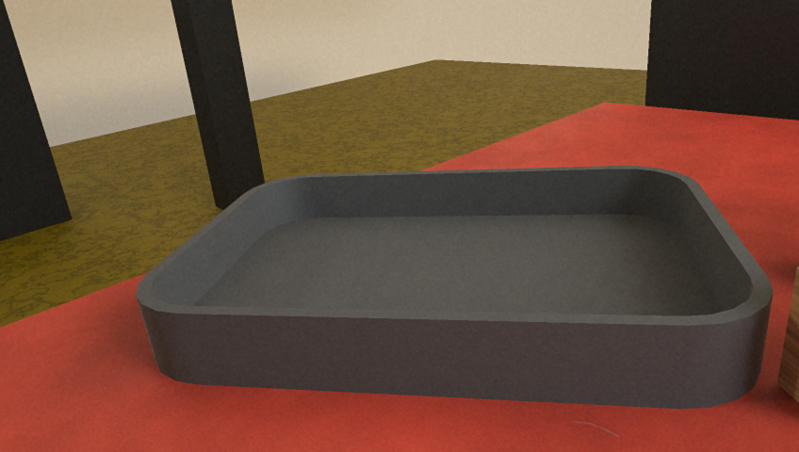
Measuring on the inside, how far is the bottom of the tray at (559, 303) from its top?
2.8 cm.

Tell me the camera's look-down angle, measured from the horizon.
22 deg.

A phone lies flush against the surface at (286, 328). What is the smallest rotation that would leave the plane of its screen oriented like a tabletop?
90 deg.

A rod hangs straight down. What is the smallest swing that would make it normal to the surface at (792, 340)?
90 deg.

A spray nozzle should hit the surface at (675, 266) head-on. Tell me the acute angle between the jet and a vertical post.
0 deg.

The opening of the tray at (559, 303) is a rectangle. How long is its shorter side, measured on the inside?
15.9 cm.

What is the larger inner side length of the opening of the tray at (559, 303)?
24.0 cm.

